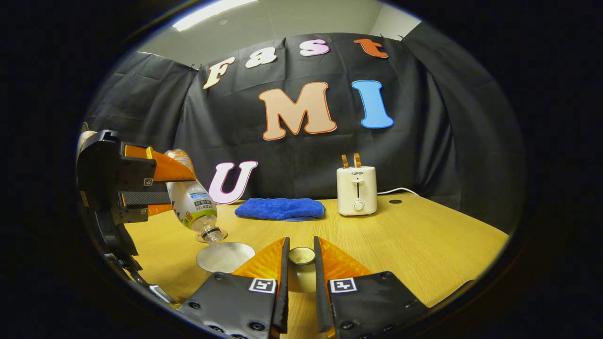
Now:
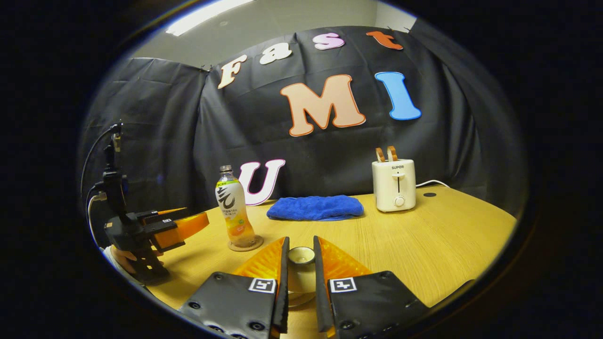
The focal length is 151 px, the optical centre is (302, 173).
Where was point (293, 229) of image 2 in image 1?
[258, 227]
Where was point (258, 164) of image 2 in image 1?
[232, 164]
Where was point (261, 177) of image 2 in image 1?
[234, 177]
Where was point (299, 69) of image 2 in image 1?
[280, 75]
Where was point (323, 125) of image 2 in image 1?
[295, 131]
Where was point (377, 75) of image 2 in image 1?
[354, 83]
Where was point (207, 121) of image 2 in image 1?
[189, 120]
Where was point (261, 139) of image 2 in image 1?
[237, 141]
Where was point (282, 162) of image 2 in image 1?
[255, 164]
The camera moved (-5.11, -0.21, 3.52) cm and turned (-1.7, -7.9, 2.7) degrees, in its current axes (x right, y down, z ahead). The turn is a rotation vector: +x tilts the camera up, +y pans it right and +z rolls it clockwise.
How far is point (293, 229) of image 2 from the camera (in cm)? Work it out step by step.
In image 1: (258, 227)
Lens distortion: too large to triangulate
Depth by eye ≈ 43.0 cm
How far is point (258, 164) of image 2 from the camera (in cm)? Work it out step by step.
In image 1: (232, 164)
Lens distortion: small
Corrected for the turn = (232, 164) rotated by (1.7, 7.9, -2.7) degrees = (255, 163)
Shift in x = 255 − 258 = -3 px, too small to triangulate
Depth by eye ≈ 93.6 cm
